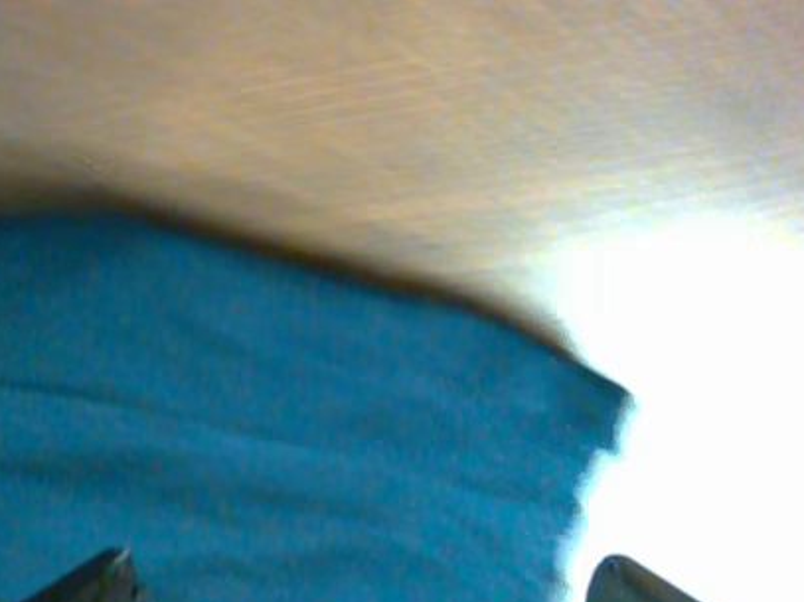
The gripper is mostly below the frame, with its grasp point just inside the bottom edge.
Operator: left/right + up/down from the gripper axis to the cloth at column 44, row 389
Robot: left 10.0 centimetres and down 2.3 centimetres
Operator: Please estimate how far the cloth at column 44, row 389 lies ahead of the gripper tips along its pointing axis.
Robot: 10.4 centimetres
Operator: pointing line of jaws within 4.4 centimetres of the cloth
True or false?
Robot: false
